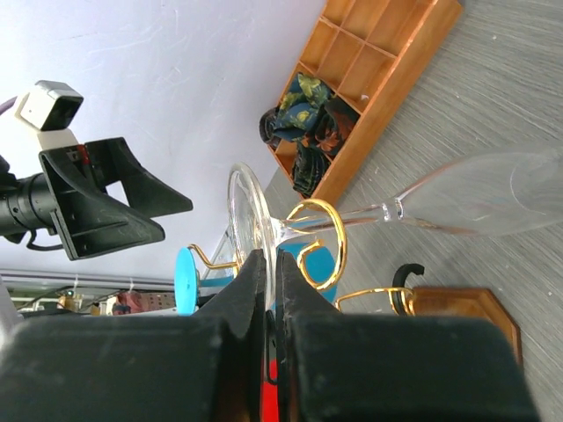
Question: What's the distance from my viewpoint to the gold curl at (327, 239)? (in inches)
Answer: 22.7 in.

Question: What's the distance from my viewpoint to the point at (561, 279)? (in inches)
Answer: 12.3 in.

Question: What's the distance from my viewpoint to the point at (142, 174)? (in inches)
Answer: 15.7 in.

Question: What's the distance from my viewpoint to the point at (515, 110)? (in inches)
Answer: 14.5 in.

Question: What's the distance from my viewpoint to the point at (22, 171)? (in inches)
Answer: 25.6 in.

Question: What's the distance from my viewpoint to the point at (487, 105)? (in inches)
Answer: 15.6 in.

